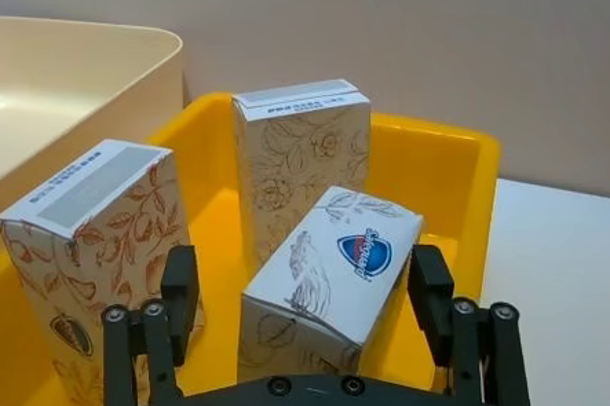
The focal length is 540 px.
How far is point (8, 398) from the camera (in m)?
0.219
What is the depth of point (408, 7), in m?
0.357
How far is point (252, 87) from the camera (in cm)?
43.7
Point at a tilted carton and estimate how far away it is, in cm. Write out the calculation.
Position in the image: (332, 273)
Edges: (262, 264), (378, 319)
Size in pixels = sqrt((378 - 262)^2 + (319 - 264)^2) = 128 px
Actual size: about 3.5 cm
Distance = focal length * actual size / size in pixels = 540 * 3.5 / 128 = 14.8 cm
